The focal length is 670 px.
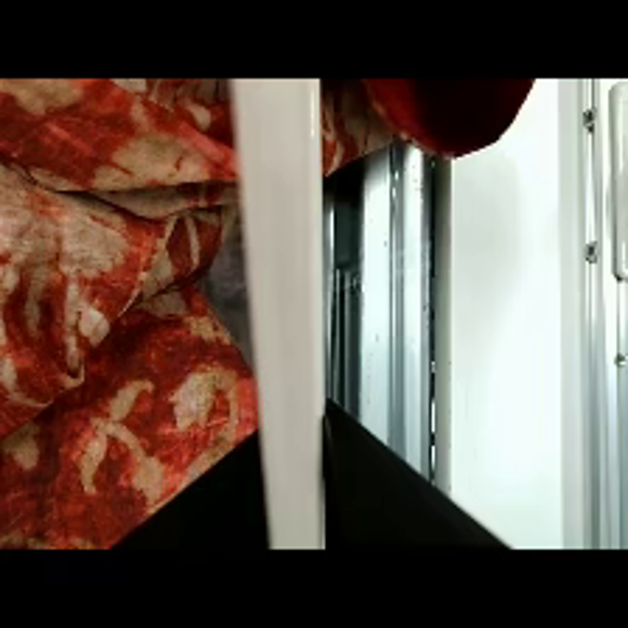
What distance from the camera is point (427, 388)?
325 mm

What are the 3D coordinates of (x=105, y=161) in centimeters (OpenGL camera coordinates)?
(-6.3, 5.5, -22.6)

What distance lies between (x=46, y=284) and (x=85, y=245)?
0.019 metres

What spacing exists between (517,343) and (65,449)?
0.696 feet

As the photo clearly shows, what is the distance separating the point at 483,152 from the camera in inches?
12.98

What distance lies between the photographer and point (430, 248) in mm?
325

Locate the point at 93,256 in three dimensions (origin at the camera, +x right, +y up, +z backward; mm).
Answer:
(-70, 24, -234)

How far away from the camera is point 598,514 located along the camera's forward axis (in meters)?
0.326

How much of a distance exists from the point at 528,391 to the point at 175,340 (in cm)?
17.3

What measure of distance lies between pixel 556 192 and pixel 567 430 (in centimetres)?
11.8

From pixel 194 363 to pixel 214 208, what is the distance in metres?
0.063

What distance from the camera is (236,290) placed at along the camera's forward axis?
0.305 metres

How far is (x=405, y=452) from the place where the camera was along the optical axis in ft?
1.061

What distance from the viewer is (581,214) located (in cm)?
33.4

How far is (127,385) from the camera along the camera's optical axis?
264mm

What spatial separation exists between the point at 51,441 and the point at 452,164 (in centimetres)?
22.0

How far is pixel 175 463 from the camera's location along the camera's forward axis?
26.5 centimetres

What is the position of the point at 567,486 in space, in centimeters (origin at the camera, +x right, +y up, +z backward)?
(13.4, -7.9, -32.9)
